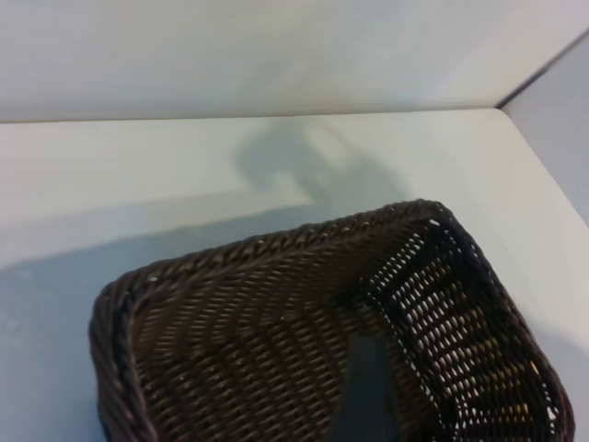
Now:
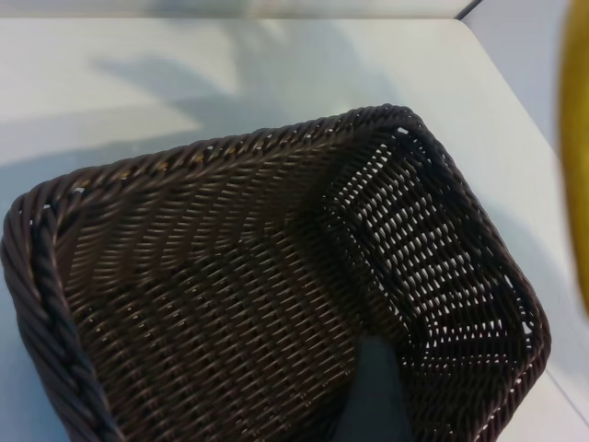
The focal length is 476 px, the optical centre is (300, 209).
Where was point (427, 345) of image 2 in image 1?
[456, 426]
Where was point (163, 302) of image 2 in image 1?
[211, 373]
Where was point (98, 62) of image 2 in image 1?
[167, 154]
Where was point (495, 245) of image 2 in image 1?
[522, 333]
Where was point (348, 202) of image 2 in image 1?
[383, 284]
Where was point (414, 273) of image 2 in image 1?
[445, 355]
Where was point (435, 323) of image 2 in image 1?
[465, 405]
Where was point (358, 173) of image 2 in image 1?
[392, 258]
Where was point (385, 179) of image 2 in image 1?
[417, 265]
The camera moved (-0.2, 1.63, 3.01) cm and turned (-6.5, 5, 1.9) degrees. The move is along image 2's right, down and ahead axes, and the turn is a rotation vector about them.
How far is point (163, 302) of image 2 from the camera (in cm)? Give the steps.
In image 1: (211, 373)
Lens distortion: small
Without the rotation = (211, 373) rotated by (6.5, -5, -1.9) degrees = (175, 321)
Disparity in y = 321 - 302 = 19 px
Pixels from centre = 321 - 209 = 112 px
Depth = (focal length × move down - pixels from centre × move ahead) / disparity = (476 × 1.63 - 112 × 3.01) / 19 = (775.88 - 337.12) / 19 = 438.76 / 19 = 23.1 cm
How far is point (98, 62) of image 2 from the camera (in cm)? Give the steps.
In image 1: (167, 154)
Lens distortion: small
Without the rotation = (167, 154) rotated by (6.5, -5, -1.9) degrees = (115, 101)
Disparity in y = 101 - 62 = 39 px
Pixels from centre = 101 - 209 = -108 px
Depth = (focal length × move down - pixels from centre × move ahead) / disparity = (476 × 1.63 - (-108) × 3.01) / 39 = (775.88 - (-325.08)) / 39 = 1100.96 / 39 = 28.2 cm
